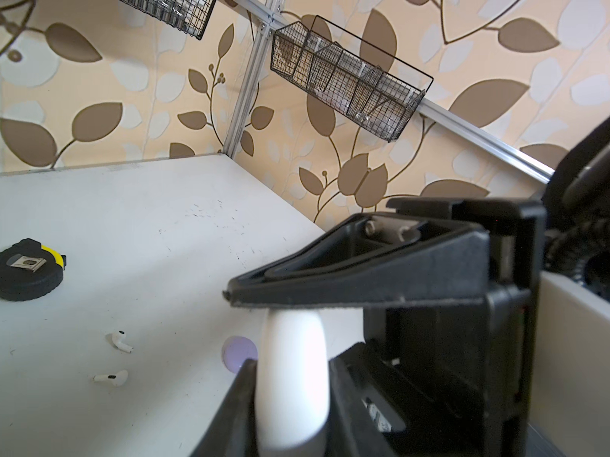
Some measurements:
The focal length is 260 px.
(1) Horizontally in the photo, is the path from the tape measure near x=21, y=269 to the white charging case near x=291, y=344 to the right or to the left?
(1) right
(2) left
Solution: 1
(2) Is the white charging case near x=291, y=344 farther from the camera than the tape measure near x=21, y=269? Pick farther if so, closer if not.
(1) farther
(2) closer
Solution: 2
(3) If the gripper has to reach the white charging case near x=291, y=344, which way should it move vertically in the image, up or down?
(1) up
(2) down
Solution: 1
